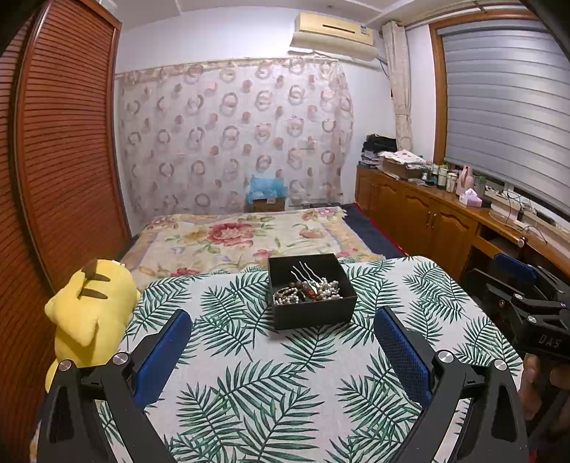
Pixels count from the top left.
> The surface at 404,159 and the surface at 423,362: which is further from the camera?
the surface at 404,159
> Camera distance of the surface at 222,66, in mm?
around 1658 mm
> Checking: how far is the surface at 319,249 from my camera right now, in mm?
around 1118 mm
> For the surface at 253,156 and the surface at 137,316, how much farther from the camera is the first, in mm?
around 1766 mm
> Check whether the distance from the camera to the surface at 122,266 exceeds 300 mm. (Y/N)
Y
